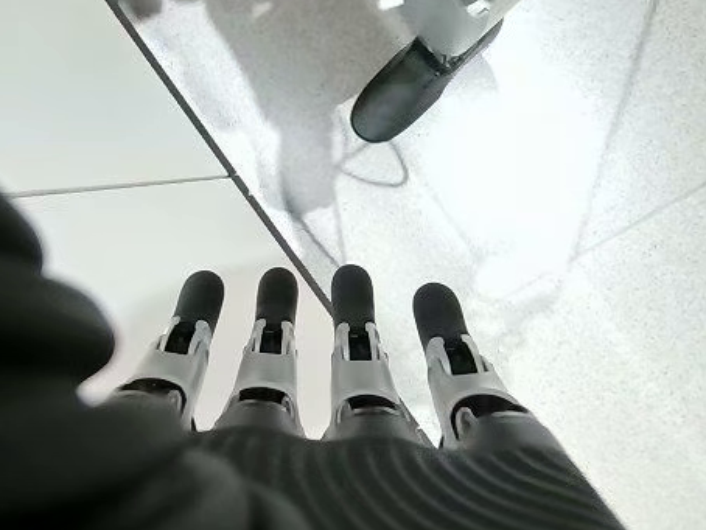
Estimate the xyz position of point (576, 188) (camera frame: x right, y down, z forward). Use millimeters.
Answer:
(242, -83, 568)

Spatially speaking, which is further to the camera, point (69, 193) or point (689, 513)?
point (689, 513)

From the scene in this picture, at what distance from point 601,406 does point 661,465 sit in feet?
0.34

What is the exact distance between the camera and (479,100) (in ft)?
1.83

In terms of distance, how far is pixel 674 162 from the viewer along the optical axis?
555 mm

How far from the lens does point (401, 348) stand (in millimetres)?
619

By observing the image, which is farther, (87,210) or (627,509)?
(627,509)

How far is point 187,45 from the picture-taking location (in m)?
0.57

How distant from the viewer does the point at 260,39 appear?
560 mm

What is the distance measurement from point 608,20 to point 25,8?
21.45 inches

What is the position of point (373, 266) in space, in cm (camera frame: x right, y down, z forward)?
(2.5, 0.2, 60.3)

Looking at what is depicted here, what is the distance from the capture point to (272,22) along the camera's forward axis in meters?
0.56

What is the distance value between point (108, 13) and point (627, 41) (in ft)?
1.74

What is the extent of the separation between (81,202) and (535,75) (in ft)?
1.59

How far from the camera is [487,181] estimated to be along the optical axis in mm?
574

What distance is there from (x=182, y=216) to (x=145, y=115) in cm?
11.4

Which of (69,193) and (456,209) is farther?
(456,209)

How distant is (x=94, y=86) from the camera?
34.7 centimetres

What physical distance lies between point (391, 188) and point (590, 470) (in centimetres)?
43.6

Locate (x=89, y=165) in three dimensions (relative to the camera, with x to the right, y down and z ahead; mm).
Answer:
(-171, -66, 284)

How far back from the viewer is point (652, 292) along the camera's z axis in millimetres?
583
